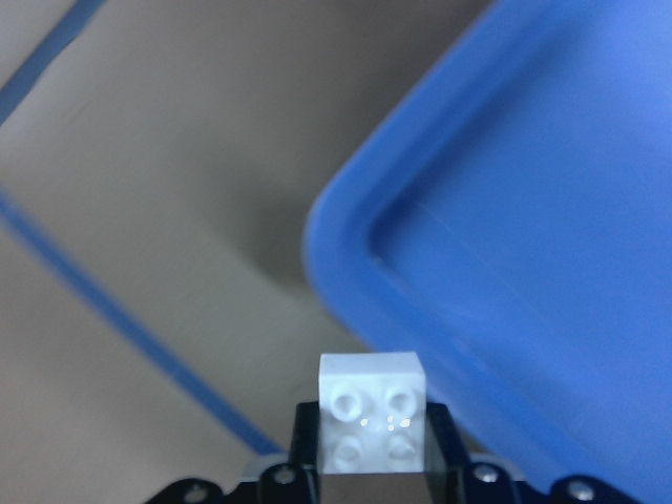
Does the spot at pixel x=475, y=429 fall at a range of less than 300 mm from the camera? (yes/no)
yes

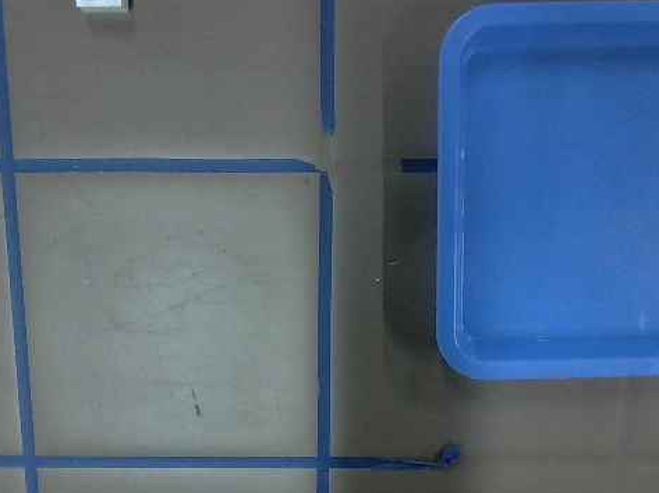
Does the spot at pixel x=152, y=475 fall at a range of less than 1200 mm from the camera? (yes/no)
yes

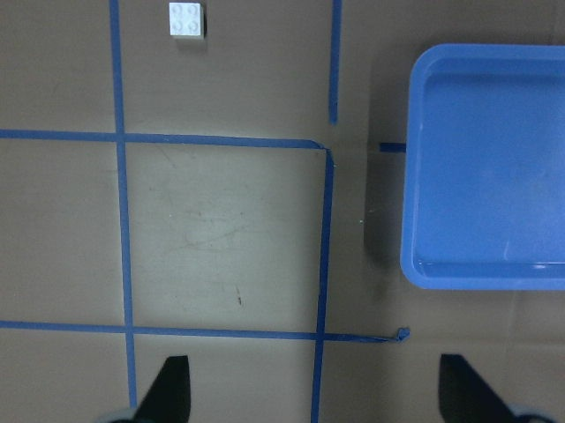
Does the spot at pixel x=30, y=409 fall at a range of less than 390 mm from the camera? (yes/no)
no

